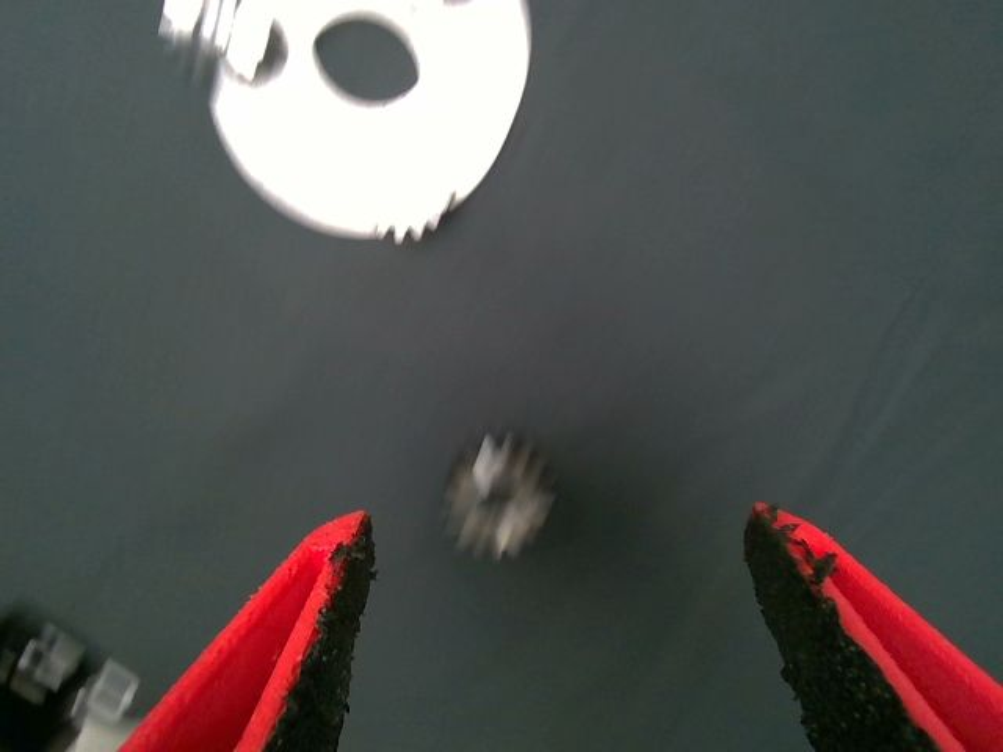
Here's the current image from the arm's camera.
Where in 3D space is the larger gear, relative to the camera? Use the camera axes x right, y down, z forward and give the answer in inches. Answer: (-0.2, 2.5, 11.6)
